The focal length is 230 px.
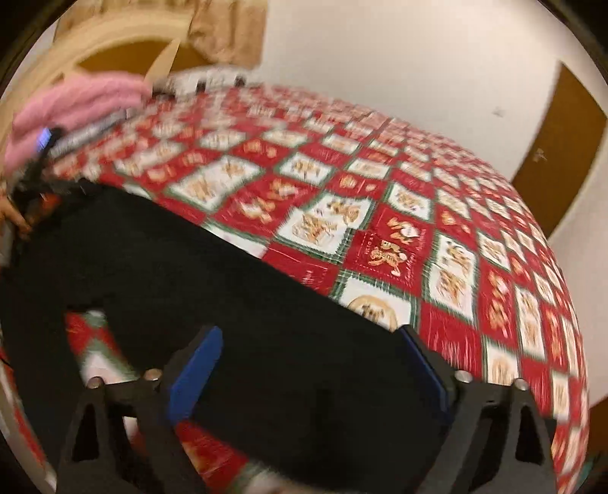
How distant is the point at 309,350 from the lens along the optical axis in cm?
17.9

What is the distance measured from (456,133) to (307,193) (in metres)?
1.78

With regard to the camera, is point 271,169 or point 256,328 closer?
point 256,328

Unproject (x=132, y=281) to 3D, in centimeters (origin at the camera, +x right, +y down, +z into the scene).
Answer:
(-18.5, 2.2, 19.7)

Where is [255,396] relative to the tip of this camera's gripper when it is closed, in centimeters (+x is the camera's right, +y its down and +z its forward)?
(-3.8, 6.2, 1.9)

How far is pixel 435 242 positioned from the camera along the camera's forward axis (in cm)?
29.6

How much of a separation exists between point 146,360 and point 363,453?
0.19 m

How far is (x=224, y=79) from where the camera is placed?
0.89 meters

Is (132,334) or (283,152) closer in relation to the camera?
(132,334)

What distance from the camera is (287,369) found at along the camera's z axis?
166 millimetres

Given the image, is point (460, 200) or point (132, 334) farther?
point (460, 200)

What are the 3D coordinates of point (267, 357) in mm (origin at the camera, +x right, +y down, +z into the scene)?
(-31, 75, 172)

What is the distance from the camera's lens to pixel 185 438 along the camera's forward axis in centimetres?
11.6

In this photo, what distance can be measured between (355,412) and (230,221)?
9.81 inches

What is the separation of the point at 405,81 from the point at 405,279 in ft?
5.98

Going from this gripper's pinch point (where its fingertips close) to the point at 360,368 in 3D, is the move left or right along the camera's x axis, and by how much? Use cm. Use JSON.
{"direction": "right", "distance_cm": 4.3}

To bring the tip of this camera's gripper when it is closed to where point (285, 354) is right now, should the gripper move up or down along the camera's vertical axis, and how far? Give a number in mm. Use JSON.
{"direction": "down", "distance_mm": 37}

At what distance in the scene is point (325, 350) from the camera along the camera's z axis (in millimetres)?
181

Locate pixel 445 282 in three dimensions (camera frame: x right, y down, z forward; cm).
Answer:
(17.0, 2.6, 24.9)

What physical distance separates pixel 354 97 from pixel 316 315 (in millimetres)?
1846

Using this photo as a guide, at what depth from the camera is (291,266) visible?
24.0 cm

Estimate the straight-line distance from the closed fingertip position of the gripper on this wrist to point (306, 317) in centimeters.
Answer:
7.2

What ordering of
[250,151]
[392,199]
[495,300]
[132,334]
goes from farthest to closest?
1. [250,151]
2. [392,199]
3. [495,300]
4. [132,334]

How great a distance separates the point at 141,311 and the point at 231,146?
15.55 inches

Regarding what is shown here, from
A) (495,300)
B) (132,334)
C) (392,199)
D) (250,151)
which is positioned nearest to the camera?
(132,334)

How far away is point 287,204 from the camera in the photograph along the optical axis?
0.32m

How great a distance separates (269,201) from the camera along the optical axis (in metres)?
0.32
